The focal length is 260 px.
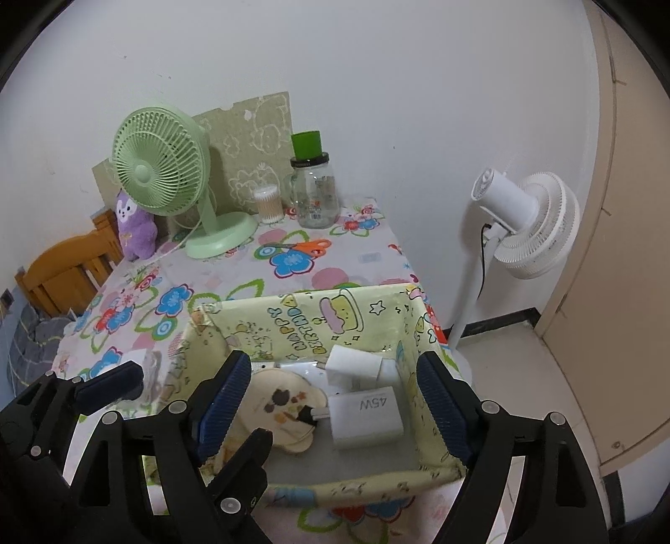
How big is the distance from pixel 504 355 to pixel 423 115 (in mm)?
1053

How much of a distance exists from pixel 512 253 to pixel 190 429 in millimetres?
651

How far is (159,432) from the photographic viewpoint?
0.184 ft

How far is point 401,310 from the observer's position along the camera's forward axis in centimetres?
21.6

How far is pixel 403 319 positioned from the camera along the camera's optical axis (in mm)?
217

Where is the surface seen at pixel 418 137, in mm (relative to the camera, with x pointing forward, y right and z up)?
(519, 203, 358)

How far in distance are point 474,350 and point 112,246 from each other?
1.454 m

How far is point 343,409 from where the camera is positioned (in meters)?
0.191

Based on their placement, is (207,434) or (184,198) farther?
(184,198)

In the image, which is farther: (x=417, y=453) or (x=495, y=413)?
(x=417, y=453)

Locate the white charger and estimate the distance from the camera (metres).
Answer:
(365, 416), 0.185 metres

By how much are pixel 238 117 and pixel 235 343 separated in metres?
0.500

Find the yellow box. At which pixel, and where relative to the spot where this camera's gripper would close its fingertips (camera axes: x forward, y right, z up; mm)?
(302, 322), offset (91, -28, 6)

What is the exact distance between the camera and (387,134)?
0.515 metres

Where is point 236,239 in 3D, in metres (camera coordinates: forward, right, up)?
(0.490, -0.194, 0.096)

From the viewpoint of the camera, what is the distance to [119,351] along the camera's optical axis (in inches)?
11.89

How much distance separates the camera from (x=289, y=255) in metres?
0.437

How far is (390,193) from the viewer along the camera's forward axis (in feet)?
2.006

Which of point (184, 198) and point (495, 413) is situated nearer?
point (495, 413)
